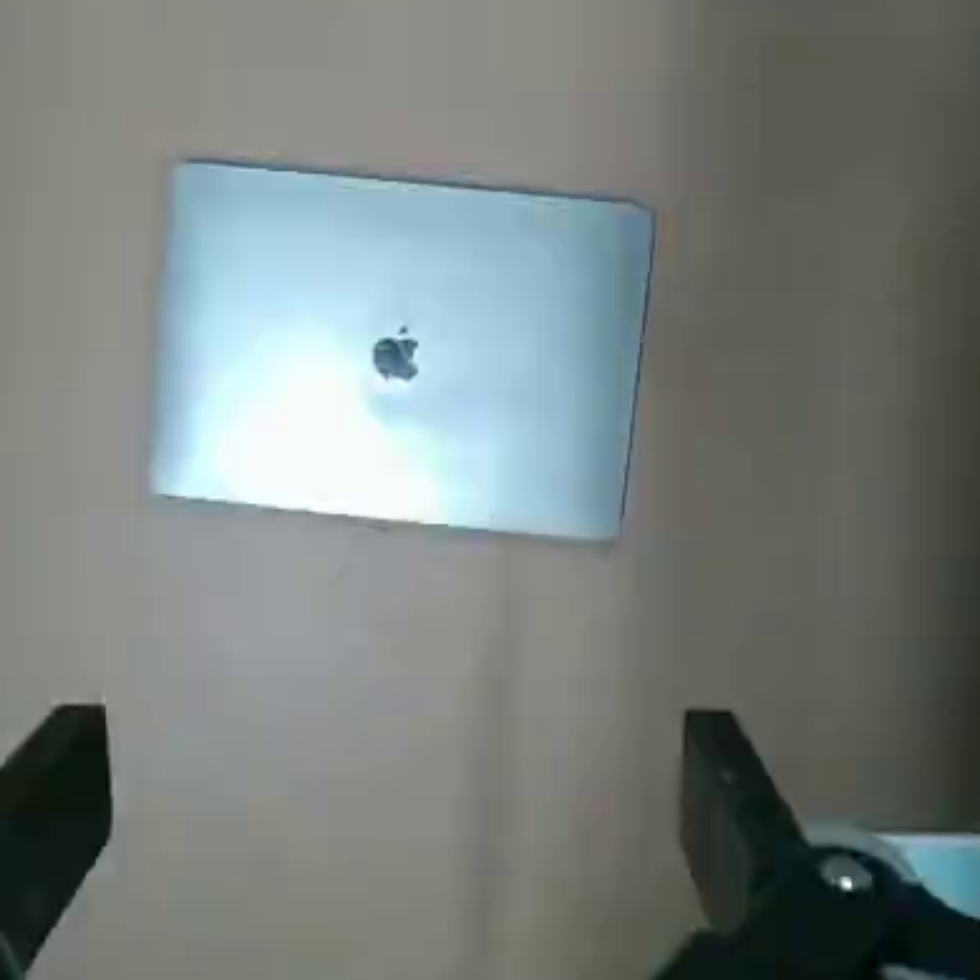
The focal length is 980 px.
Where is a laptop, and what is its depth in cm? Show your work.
Position in the image: (411, 353)
Edges: (160, 327), (637, 373)
Span in pixels = √((637 − 160)² + (373 − 327)²) = 479 px
Real span ≈ 30.9 cm
Distance from the camera = focal length × real span ÷ span in pixels = 980 × 30.9 ÷ 479 = 63.2 cm
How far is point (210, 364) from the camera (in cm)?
63.4
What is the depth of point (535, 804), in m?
0.65
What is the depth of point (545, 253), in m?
0.62
